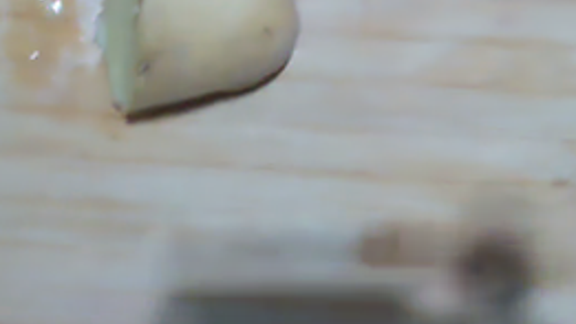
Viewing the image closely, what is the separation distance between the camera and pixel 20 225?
403mm

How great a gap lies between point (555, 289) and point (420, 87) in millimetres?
99

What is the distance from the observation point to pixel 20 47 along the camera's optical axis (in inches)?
15.70

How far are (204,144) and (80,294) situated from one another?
81 mm

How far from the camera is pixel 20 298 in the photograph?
40.5cm

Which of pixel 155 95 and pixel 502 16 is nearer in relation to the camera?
pixel 155 95

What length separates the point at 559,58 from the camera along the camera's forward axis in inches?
16.42

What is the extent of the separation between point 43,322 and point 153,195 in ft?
0.233

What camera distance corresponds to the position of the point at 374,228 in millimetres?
415

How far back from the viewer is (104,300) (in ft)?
1.340

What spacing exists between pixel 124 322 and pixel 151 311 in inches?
0.48

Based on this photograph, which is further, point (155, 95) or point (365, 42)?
point (365, 42)

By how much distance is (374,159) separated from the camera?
413mm

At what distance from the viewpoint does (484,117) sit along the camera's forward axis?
1.365 feet

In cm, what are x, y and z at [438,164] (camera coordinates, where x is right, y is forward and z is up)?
(6.0, 41.6, -0.1)

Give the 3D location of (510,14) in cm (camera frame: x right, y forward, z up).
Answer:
(8.8, 41.5, 5.9)

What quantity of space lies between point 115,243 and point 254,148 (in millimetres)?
70

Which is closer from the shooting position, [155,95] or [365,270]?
[155,95]

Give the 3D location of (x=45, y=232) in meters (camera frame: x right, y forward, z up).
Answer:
(-0.100, 0.404, -0.029)

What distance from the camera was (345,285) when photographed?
1.364 ft

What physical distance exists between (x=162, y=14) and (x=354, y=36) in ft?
0.316
